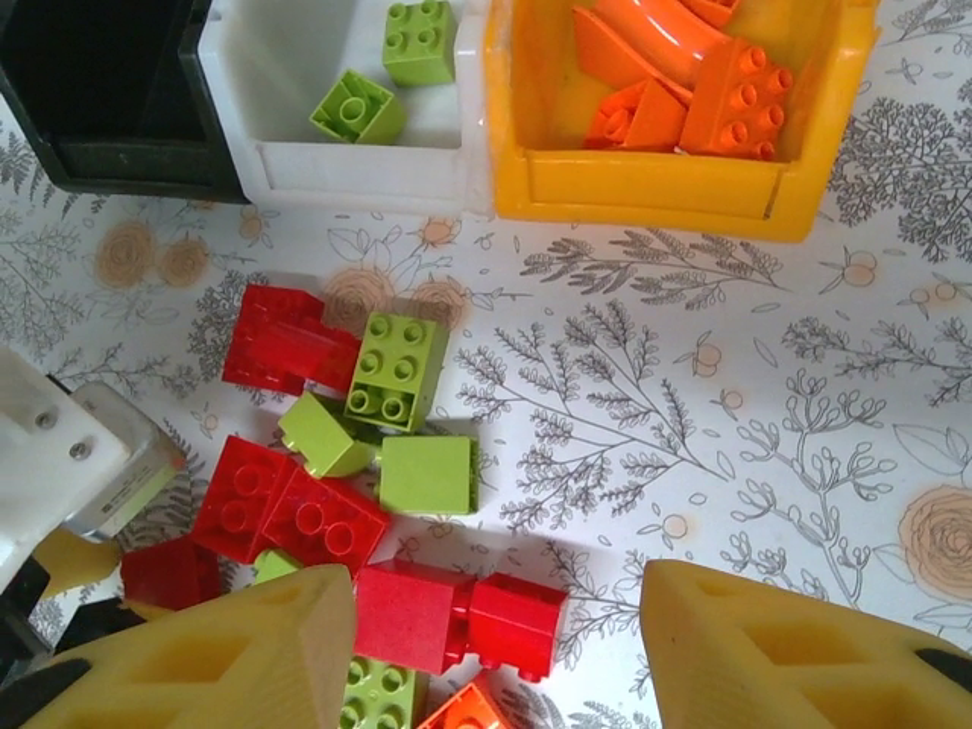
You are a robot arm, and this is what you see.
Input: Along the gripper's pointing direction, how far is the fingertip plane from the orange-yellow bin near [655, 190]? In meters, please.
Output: 0.159
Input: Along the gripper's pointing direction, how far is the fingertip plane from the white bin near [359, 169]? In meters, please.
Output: 0.193
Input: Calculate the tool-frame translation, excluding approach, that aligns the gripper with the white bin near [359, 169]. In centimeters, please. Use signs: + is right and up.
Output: -5.5, 4.0
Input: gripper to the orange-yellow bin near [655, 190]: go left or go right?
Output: right
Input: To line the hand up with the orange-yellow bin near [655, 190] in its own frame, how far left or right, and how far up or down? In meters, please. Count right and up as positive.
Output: 0.062, 0.037
